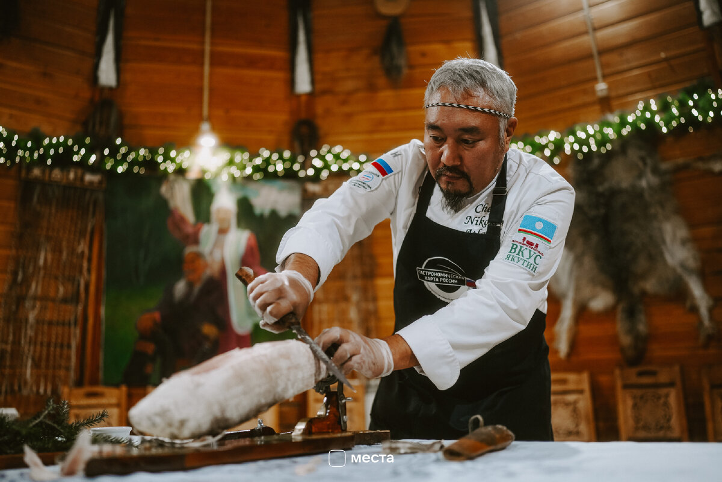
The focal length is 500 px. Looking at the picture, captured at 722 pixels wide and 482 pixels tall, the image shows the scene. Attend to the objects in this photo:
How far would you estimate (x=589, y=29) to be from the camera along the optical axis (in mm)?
4898

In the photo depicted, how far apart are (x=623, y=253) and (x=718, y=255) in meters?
0.71

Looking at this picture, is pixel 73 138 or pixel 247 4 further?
pixel 247 4

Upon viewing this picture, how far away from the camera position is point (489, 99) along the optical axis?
1.65 metres

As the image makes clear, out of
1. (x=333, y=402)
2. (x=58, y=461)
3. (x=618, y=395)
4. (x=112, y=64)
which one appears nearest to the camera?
(x=58, y=461)

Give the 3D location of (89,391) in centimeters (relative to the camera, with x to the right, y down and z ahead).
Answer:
(-228, 126, 423)

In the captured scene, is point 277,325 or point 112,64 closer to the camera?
point 277,325

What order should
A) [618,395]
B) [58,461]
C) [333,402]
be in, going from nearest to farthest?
[58,461] → [333,402] → [618,395]

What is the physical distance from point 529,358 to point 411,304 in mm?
445

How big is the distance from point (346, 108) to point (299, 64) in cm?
71

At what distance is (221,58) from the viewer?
5.41 meters

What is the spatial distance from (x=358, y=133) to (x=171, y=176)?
195cm

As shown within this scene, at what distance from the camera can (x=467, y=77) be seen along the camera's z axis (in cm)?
164

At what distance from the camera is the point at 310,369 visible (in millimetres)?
1128

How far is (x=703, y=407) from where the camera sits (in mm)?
4090

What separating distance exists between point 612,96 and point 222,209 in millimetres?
3898

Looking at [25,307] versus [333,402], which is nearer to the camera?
[333,402]

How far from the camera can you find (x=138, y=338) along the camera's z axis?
455cm

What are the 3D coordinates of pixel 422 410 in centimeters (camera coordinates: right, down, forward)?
(20, 56, 167)

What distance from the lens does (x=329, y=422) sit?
1.22 metres

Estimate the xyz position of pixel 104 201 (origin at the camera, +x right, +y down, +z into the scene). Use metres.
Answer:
(-2.38, -0.37, 4.69)

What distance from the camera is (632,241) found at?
171 inches

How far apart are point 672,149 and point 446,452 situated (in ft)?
14.7
